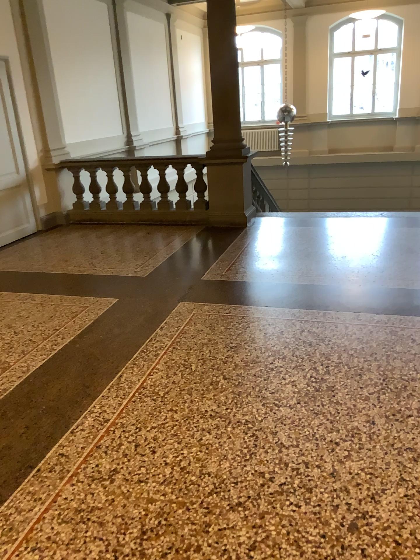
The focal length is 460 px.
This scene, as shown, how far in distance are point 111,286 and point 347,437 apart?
263cm

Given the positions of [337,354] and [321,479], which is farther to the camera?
[337,354]

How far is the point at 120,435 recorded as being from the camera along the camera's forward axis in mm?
2268

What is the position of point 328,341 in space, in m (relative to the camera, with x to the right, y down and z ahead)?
(0.78, 0.44, 3.03)

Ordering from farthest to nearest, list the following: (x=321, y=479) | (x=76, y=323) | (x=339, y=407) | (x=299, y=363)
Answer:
1. (x=76, y=323)
2. (x=299, y=363)
3. (x=339, y=407)
4. (x=321, y=479)

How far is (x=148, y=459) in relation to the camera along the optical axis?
210cm

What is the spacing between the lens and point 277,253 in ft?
15.9

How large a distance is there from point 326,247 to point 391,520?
3.51 metres

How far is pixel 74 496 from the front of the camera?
1.92 m

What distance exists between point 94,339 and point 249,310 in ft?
3.83

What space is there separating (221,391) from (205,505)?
0.79 meters

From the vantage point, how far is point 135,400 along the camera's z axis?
254 cm

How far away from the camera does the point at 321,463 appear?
6.59 ft

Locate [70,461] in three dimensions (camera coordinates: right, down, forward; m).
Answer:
(-0.63, 0.86, 2.12)

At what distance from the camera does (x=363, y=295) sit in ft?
12.0

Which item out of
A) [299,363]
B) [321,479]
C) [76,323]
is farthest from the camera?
[76,323]

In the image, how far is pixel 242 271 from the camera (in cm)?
439

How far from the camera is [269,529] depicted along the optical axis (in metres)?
1.72

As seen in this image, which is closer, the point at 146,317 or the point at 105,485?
the point at 105,485

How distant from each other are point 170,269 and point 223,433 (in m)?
2.48

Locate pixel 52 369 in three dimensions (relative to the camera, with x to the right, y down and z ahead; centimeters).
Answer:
(-98, 60, 290)

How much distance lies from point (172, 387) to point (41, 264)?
2799 mm
